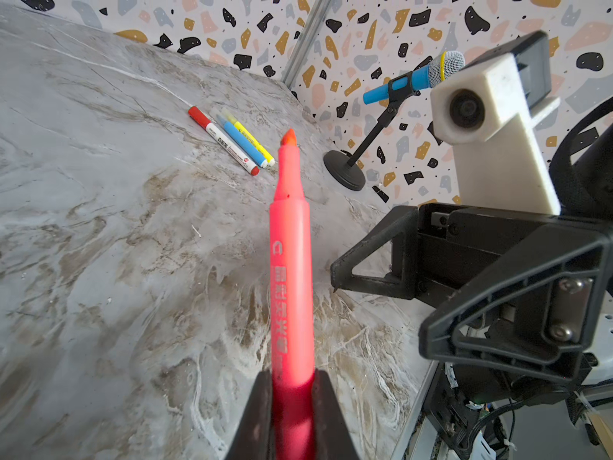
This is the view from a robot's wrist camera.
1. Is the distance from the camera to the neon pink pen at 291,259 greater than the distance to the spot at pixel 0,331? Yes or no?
no
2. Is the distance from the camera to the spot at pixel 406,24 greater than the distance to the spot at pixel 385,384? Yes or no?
yes
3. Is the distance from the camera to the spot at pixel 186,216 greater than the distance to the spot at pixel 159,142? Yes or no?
no
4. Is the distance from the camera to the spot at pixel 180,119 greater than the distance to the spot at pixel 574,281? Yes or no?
yes
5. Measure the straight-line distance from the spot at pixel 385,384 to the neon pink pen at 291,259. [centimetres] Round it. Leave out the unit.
30
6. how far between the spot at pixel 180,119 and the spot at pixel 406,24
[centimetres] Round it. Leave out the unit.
55
